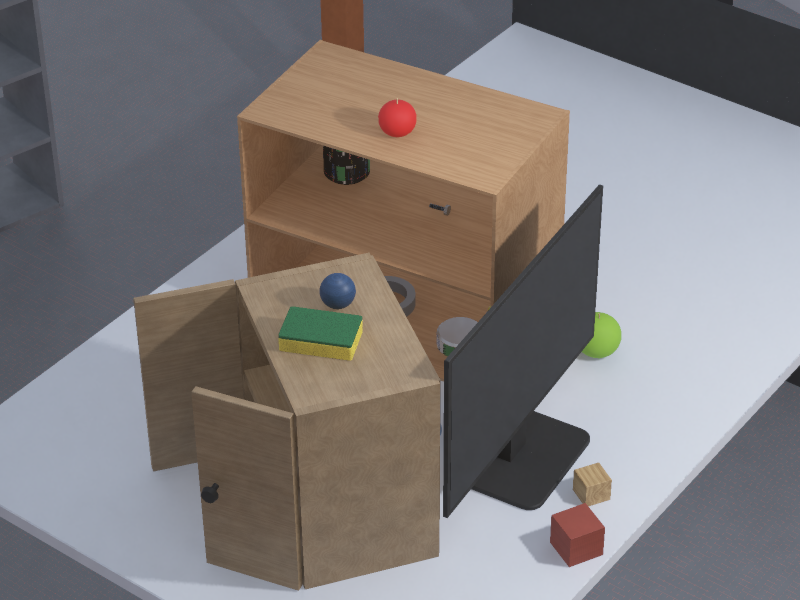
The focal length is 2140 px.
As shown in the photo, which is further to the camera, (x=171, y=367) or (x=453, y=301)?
(x=453, y=301)

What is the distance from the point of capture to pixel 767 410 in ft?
15.408

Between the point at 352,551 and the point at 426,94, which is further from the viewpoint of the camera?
the point at 426,94

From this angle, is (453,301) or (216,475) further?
(453,301)

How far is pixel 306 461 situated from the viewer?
320.7 cm

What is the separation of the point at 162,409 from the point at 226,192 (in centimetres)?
190.5

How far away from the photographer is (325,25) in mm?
5292

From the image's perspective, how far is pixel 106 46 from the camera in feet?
19.379

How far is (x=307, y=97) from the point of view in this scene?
369.0 cm

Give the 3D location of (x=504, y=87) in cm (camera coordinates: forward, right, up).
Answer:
(451.0, 22.0, 44.8)

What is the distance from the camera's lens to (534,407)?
3575 millimetres

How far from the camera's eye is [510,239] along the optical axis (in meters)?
3.578

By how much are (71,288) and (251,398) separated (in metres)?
1.618

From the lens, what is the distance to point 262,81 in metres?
5.760

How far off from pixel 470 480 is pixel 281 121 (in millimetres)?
704

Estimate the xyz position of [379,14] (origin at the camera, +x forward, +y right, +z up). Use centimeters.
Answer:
(603.0, -5.8, 80.5)

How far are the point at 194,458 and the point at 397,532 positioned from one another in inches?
16.69
